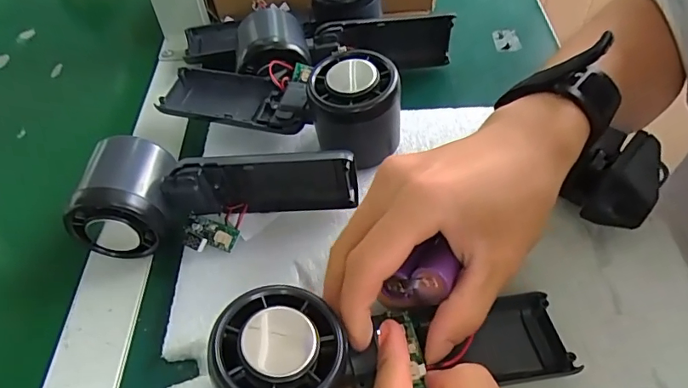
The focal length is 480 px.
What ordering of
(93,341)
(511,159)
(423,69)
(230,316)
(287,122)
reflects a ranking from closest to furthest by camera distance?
(230,316), (511,159), (93,341), (287,122), (423,69)

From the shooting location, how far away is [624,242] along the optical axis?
0.272 m

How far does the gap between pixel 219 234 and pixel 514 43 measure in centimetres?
29.3

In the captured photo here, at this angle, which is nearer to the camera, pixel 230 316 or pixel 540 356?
pixel 230 316

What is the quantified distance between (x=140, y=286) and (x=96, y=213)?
0.052 m

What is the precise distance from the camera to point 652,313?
0.250 m

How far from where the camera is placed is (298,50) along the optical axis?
34.3 cm

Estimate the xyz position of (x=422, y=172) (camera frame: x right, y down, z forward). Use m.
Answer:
(0.033, -0.009, 0.206)

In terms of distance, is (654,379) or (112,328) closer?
(654,379)

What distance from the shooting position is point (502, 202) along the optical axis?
0.210 metres

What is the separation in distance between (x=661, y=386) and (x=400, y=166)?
15.9cm

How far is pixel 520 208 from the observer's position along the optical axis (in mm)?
215

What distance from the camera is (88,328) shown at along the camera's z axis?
0.265 metres

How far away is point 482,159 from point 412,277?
0.062m

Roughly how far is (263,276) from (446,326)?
11.3 centimetres

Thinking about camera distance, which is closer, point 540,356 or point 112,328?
point 540,356

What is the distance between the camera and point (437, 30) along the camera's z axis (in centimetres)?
37.0

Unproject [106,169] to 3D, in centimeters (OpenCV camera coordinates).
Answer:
(-14.6, -1.5, 29.3)

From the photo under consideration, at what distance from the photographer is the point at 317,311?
8.01 inches

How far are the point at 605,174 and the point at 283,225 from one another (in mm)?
180

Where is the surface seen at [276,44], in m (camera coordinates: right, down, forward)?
(-0.046, -0.102, 0.336)

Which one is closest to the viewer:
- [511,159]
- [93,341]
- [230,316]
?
[230,316]

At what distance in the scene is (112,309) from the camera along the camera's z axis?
10.72 inches
